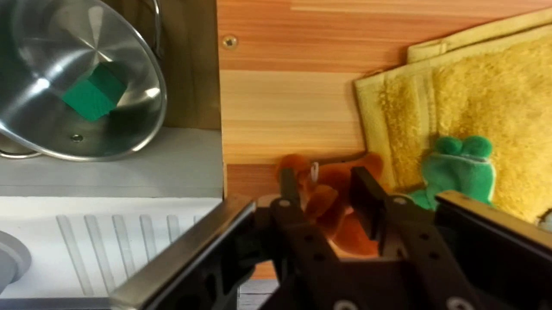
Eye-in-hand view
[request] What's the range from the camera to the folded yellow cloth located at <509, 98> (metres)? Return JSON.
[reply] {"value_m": 0.174}
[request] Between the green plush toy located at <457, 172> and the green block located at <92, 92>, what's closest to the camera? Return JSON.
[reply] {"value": "green plush toy"}
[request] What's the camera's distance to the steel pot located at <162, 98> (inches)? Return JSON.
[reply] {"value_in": 8.5}
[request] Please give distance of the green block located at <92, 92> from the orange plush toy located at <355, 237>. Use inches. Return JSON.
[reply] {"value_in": 8.2}
